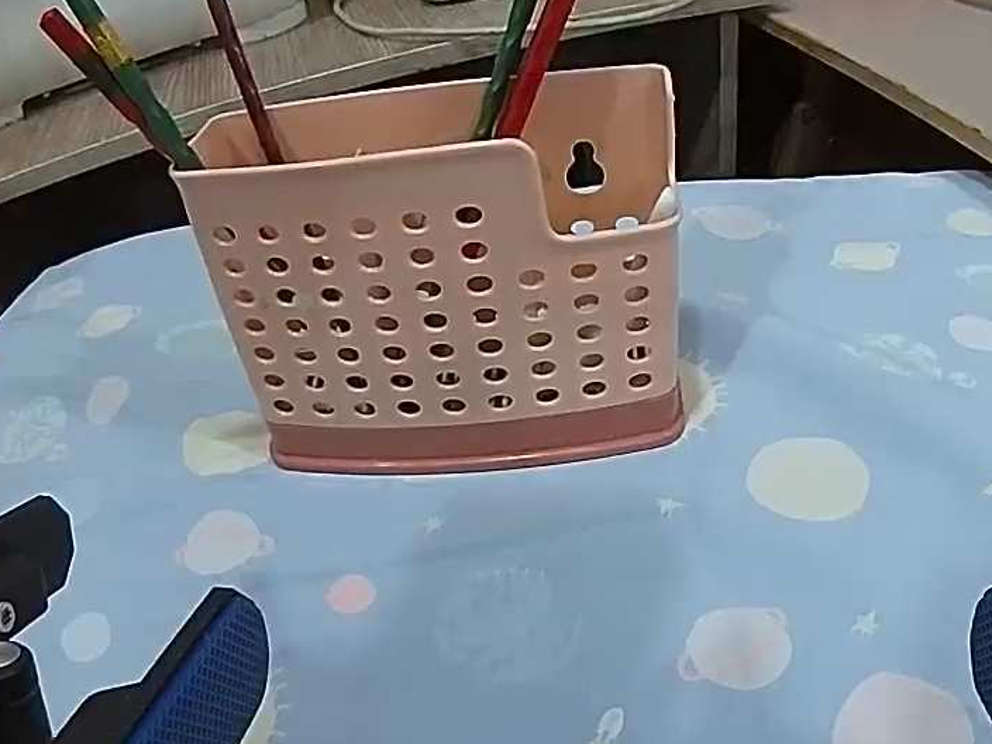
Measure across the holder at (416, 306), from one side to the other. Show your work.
Physical span: about 15.8 cm
Edges: (418, 87), (455, 469)
Span in pixels = sqrt((455 - 418)^2 + (469 - 87)^2) = 384 px
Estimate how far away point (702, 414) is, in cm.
38.0
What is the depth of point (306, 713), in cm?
27.1
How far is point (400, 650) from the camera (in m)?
0.29
